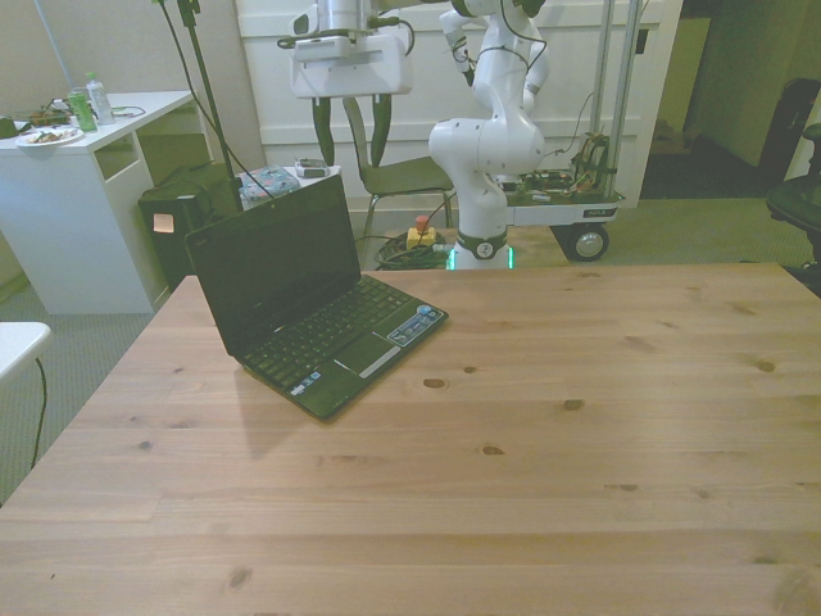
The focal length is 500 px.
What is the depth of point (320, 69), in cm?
72.8
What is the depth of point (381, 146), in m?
0.735
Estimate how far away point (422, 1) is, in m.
0.720
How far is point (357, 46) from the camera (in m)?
0.688
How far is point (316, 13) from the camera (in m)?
0.682
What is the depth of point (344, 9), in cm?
66.0
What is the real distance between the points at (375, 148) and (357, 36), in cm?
14.7
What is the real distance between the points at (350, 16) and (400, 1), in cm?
11.1
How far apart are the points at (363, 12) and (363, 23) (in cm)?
1.4
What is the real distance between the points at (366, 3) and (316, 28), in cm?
7.8
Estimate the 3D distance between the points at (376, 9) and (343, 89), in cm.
11.1
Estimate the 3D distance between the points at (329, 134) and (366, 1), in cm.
18.5
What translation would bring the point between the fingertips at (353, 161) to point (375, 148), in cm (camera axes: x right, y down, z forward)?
3.6, -0.7, -3.9
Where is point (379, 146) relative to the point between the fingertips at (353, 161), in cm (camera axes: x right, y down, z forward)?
4.1, -1.0, -3.4
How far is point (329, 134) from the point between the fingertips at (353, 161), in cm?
5.6
